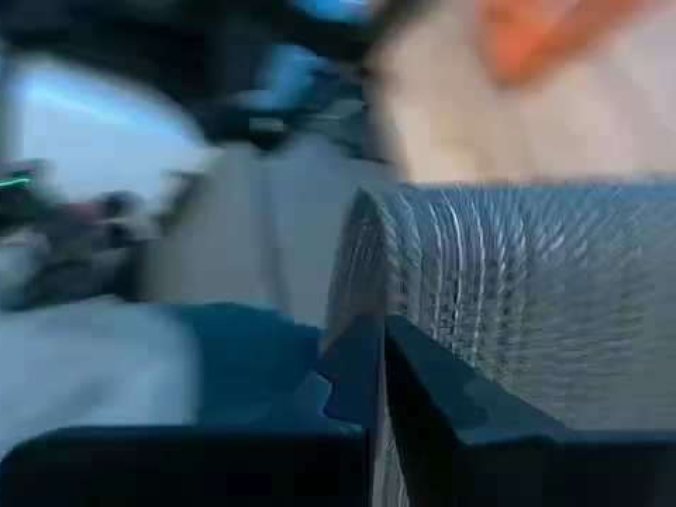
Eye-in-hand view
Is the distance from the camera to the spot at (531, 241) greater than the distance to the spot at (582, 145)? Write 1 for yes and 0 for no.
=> 0
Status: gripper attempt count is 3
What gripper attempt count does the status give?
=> 3
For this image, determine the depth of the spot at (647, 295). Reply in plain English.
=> About 14.8 cm.
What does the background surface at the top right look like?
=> A pale beige surface, out of focus
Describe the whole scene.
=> Dark gripper fingers reach in from the bottom edge, in front of a grey object with a ribbed, woven-looking texture on the right. Behind them are blurry shapes, including white and teal areas on the left and an orange shape at the top right. It is hard to tell what most of the background things are.
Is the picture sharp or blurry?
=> Blurry, especially the background
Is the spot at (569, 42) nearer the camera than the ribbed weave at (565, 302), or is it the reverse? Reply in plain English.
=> The ribbed weave at (565, 302) is nearer the lens.
